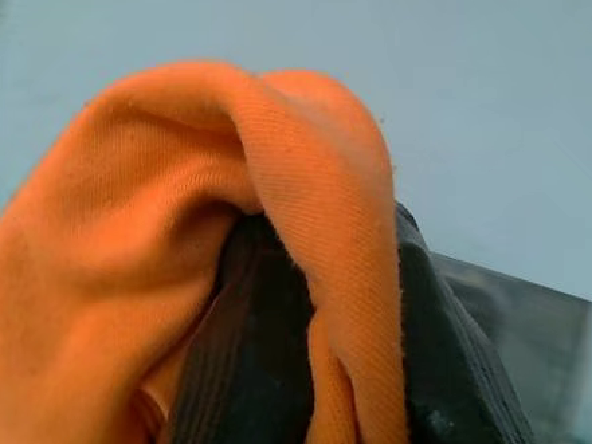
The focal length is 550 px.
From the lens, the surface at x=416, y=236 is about 8.0 centimeters away.
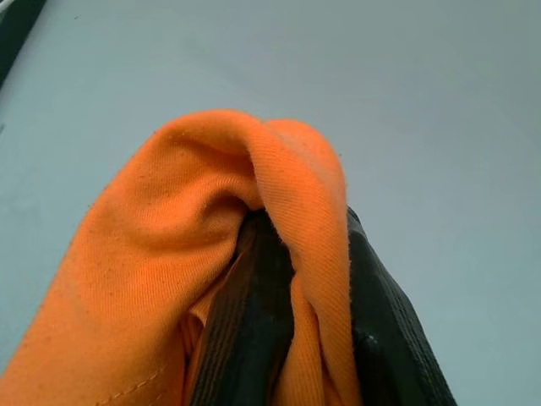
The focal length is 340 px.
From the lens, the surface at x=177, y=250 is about 7.9 centimeters away.
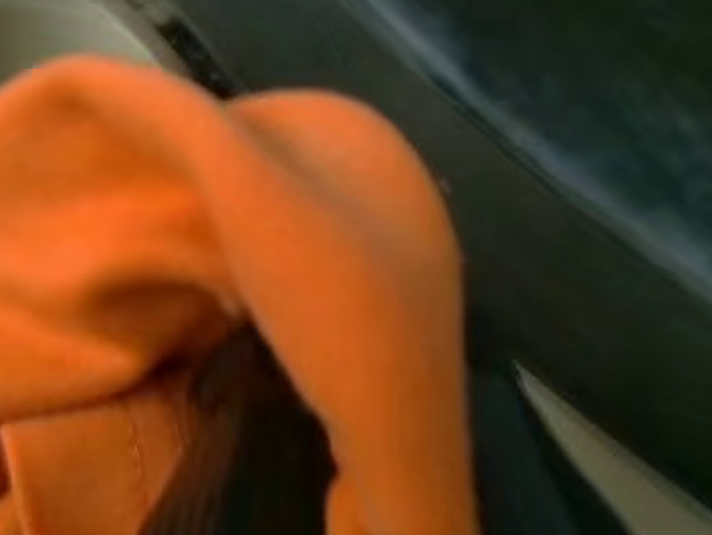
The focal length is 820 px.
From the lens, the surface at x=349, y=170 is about 6.8 centimeters away.
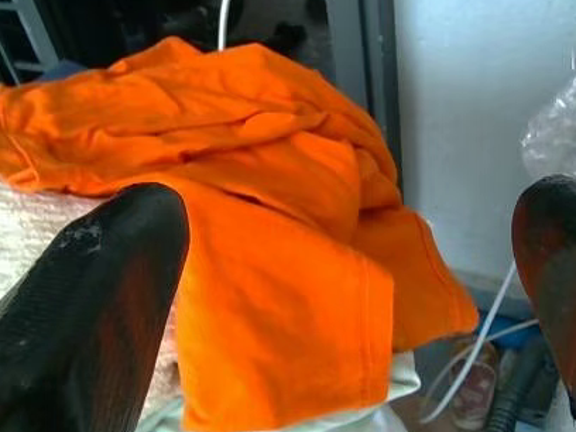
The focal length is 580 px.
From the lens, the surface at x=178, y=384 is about 24.9 centimeters away.
